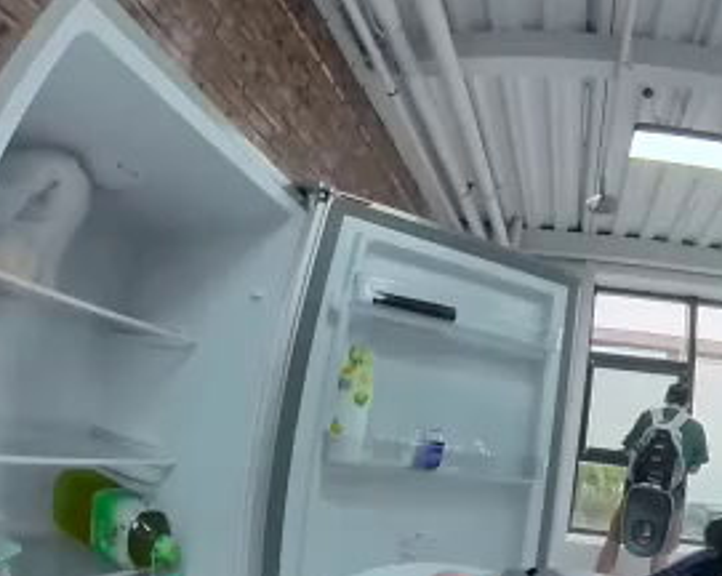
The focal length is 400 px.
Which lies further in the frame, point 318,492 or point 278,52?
point 278,52

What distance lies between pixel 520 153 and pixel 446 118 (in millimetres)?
723

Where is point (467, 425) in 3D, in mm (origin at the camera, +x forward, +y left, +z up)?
(613, -161, -220)

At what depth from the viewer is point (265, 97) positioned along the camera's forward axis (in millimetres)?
1431

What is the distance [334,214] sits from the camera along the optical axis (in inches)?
27.36

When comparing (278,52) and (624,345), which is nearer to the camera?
(278,52)

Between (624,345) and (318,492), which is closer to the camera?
(318,492)

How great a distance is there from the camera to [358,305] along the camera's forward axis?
62.2 centimetres

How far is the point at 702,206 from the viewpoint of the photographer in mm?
2165

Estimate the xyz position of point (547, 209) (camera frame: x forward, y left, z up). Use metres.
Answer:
(2.906, -1.368, 0.659)

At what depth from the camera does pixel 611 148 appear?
6.737ft

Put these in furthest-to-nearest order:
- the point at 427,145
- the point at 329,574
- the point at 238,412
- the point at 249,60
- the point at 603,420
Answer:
the point at 603,420
the point at 427,145
the point at 249,60
the point at 238,412
the point at 329,574

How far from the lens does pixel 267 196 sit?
26.46 inches

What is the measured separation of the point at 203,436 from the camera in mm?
661

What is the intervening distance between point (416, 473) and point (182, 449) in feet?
1.294

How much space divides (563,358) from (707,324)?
323.9cm

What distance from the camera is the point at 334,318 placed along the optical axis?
0.634m

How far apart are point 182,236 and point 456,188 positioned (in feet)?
6.455

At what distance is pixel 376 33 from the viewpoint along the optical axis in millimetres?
1669

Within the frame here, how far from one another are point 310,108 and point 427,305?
1.319 meters

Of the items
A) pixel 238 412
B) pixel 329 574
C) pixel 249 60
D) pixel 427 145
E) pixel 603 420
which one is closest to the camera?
pixel 329 574

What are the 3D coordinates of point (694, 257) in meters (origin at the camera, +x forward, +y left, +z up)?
(2.527, -2.593, 0.388)

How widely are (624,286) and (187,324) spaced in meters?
3.407
